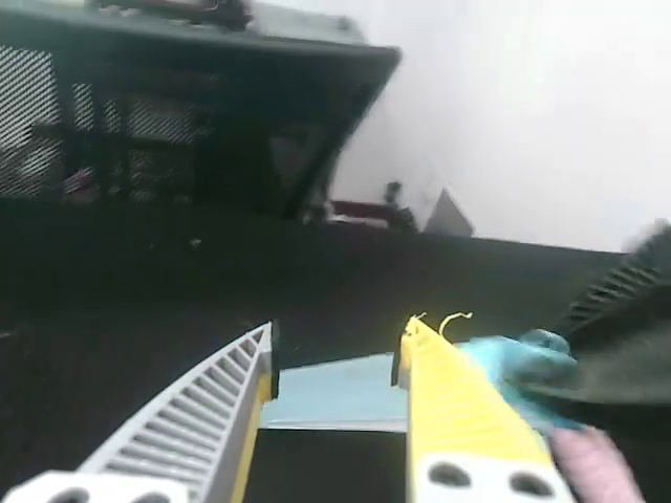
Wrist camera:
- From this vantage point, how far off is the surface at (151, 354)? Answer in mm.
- Its depth is about 379 mm.
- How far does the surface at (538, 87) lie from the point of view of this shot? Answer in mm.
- That's 1042 mm.
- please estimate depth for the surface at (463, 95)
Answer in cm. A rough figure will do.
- About 127 cm.
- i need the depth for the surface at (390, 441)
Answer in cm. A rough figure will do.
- Roughly 35 cm.
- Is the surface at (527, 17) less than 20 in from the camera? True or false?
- False
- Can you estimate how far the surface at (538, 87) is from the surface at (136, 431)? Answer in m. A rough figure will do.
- Just about 1.14 m.
